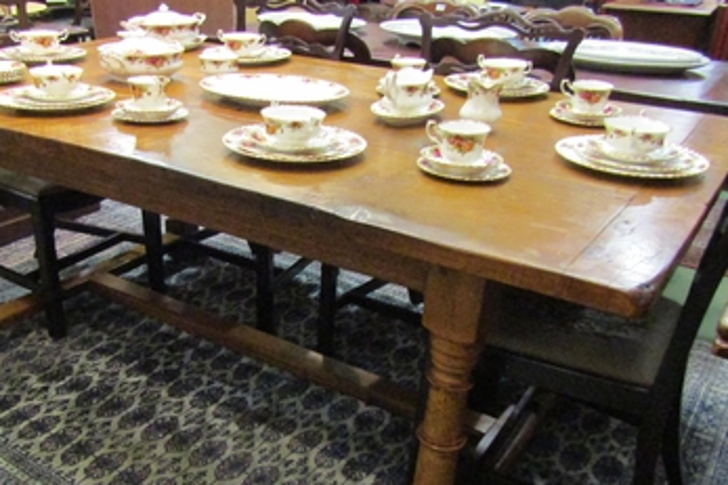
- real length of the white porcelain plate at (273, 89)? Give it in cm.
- 34 cm.
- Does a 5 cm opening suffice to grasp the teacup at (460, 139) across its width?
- No.
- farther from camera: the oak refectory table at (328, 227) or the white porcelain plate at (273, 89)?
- The white porcelain plate.
